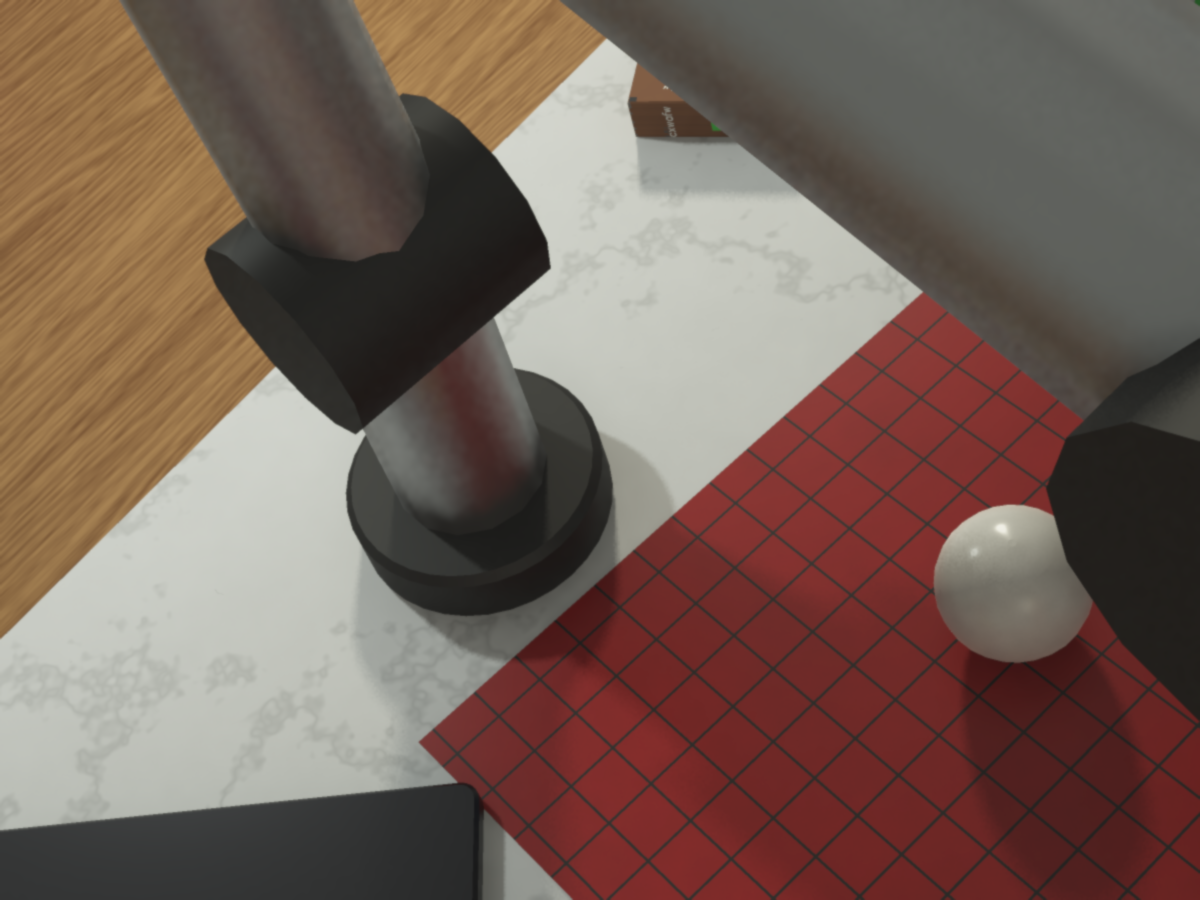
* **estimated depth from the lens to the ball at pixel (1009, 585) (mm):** 792
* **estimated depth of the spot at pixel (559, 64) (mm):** 2276
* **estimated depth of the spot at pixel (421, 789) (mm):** 849
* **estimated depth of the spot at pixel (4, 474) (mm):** 2082
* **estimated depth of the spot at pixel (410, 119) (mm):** 768
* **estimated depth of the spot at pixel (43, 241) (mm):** 2276
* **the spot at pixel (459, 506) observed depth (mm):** 877
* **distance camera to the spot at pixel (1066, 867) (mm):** 785
